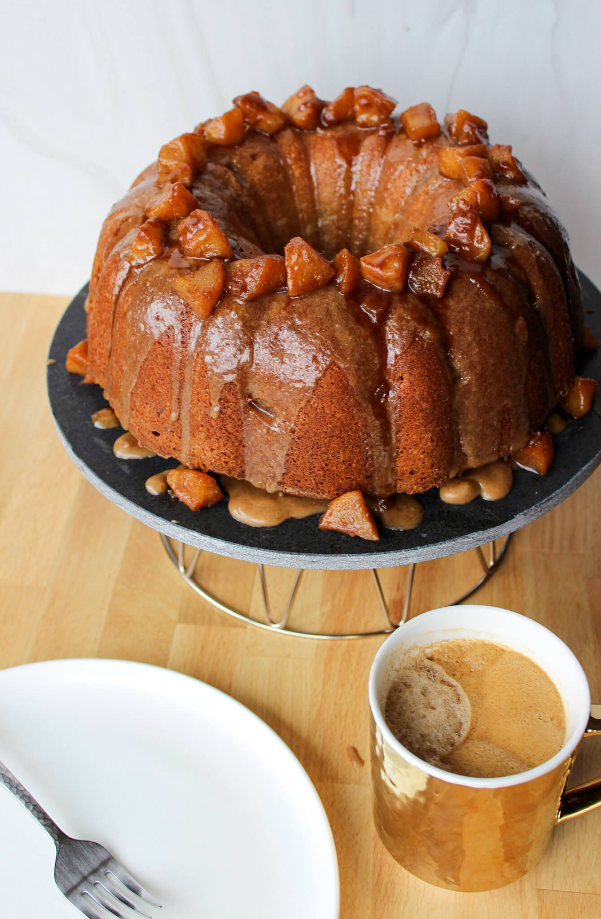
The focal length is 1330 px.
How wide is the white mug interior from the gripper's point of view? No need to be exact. about 89 millimeters
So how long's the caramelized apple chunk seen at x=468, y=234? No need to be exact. about 29 millimeters
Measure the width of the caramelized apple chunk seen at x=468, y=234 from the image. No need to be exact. about 18 millimeters
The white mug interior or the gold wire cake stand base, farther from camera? the gold wire cake stand base
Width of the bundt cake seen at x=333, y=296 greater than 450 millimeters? no
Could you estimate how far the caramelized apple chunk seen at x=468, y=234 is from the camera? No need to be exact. about 611 millimeters
